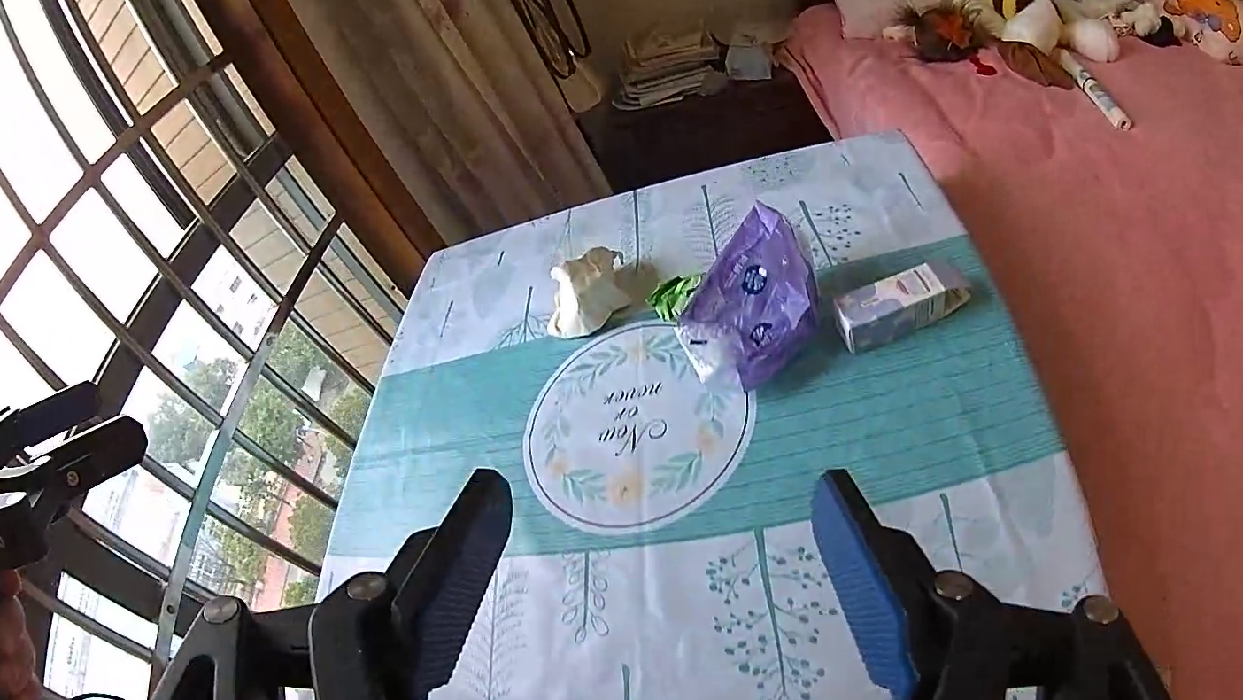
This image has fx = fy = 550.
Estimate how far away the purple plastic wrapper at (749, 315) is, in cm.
42.1
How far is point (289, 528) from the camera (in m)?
0.649
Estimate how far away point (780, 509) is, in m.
0.365
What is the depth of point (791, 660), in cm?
29.2
